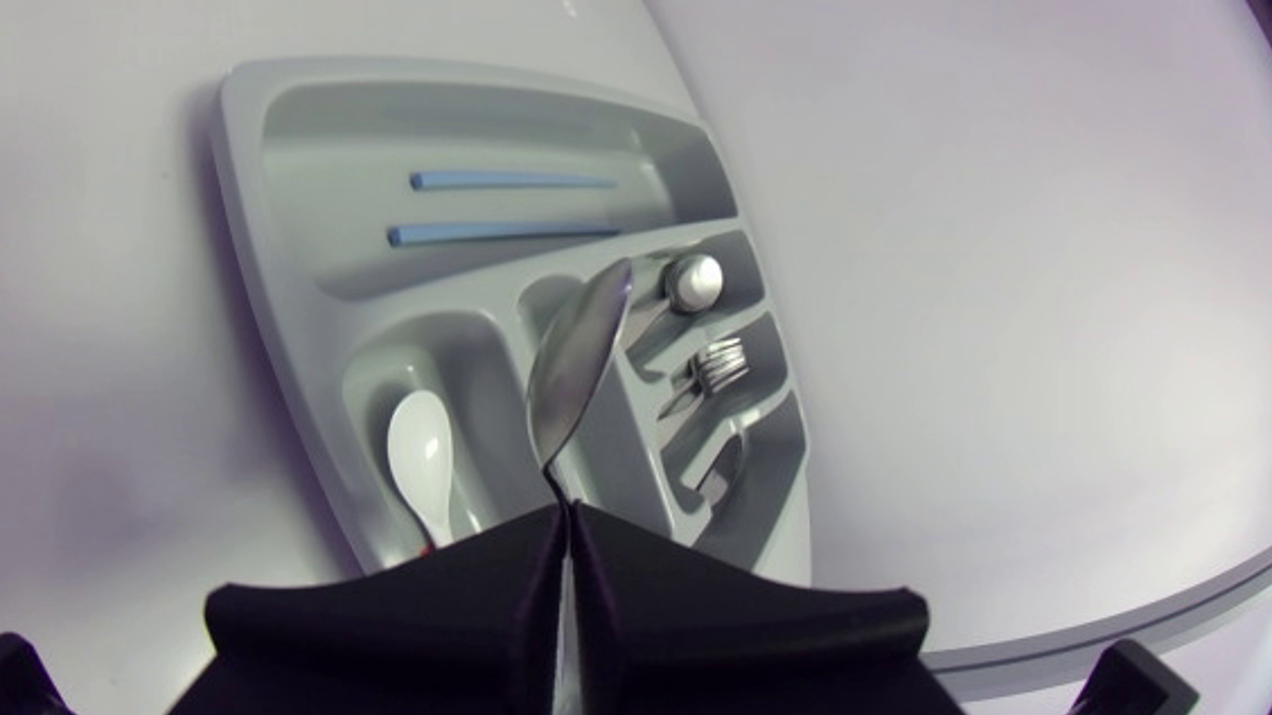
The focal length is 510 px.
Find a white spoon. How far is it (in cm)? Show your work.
Pixel: (422, 461)
Endpoints: (419, 391), (419, 522)
Size in pixels = 522 - 391 = 131 px
Real size ≈ 4.4 cm
Depth = focal length × real size / size in pixels = 510 × 4.4 / 131 = 17.1 cm
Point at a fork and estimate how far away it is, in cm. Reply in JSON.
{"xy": [713, 368], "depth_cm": 36.5}
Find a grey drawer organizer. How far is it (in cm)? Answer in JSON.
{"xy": [458, 125], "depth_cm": 19.6}
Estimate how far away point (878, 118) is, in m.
0.47
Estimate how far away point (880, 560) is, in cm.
66.2
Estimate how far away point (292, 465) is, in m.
0.14
